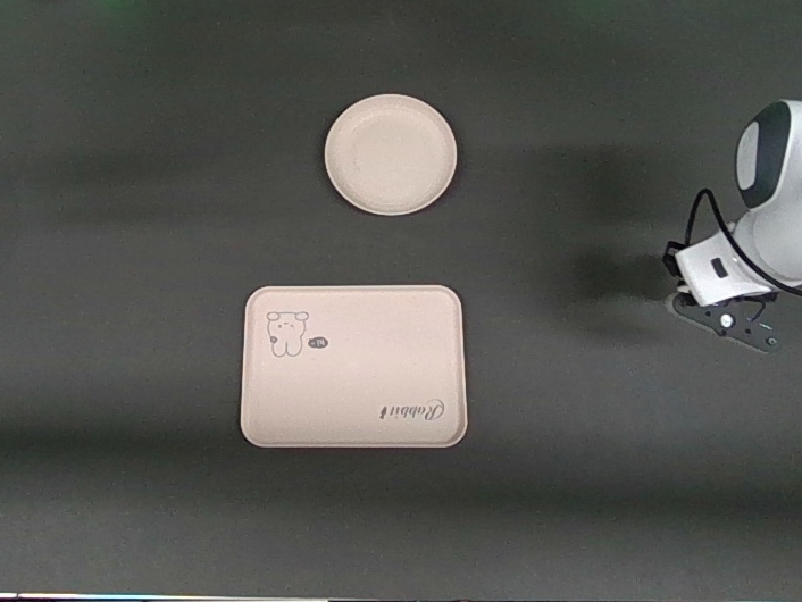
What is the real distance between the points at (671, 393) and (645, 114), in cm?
41.7
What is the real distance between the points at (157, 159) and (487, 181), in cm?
50.7
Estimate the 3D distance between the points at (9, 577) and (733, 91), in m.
1.239
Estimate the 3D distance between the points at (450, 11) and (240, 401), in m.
0.696
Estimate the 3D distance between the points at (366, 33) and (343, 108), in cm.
14.4
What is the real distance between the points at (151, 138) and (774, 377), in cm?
95.4
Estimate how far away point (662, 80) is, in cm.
115.6
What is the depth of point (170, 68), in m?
1.201
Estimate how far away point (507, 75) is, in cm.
117.1
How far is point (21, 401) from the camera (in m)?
1.027
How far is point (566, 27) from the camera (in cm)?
119.5
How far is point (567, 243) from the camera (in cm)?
107.2
